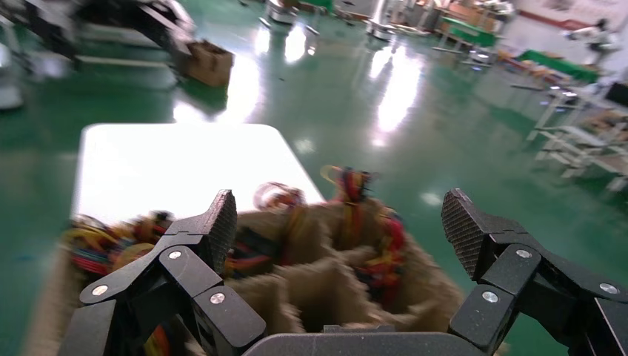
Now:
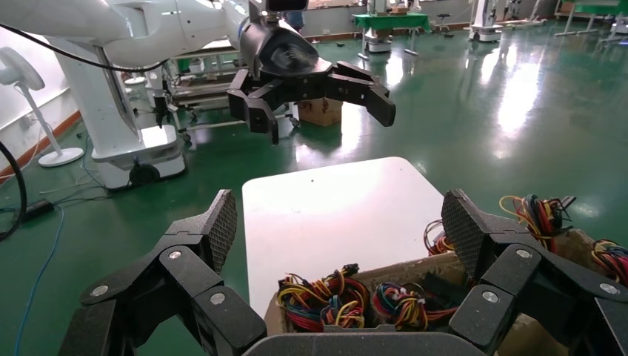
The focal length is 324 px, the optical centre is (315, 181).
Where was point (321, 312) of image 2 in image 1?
[110, 255]
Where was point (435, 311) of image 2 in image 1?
[239, 260]
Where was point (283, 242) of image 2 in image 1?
[125, 196]
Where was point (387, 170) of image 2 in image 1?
[257, 136]
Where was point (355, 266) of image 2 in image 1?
[164, 213]
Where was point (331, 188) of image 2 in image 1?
[193, 146]
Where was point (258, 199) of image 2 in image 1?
[103, 143]
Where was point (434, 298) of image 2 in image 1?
[241, 248]
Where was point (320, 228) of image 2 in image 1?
[171, 185]
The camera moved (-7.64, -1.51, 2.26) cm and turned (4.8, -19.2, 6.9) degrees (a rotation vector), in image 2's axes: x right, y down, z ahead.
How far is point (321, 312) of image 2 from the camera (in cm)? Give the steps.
In image 1: (110, 255)
Lens distortion: small
With the camera's turn undone = (110, 255) rotated by (-4.8, 19.2, -6.9) degrees = (247, 288)
Shift in x = 247 - 321 = -74 px
Pixels from centre = 247 - 315 = -68 px
Depth = (focal length * move right - pixels from centre * move ahead) / shift = (324 * (-7.64) - (-68) * 2.26) / (-74) = (-2475.36 - (-153.68)) / (-74) = -2321.68 / (-74) = 31.4 cm
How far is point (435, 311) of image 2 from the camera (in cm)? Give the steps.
In image 1: (239, 260)
Lens distortion: small
With the camera's turn undone = (239, 260) rotated by (-4.8, 19.2, -6.9) degrees = (360, 290)
Shift in x = 360 - 435 = -75 px
Pixels from centre = 360 - 315 = 45 px
Depth = (focal length * move right - pixels from centre * move ahead) / shift = (324 * (-7.64) - 45 * 2.26) / (-75) = (-2475.36 - 101.7) / (-75) = -2577.06 / (-75) = 34.4 cm
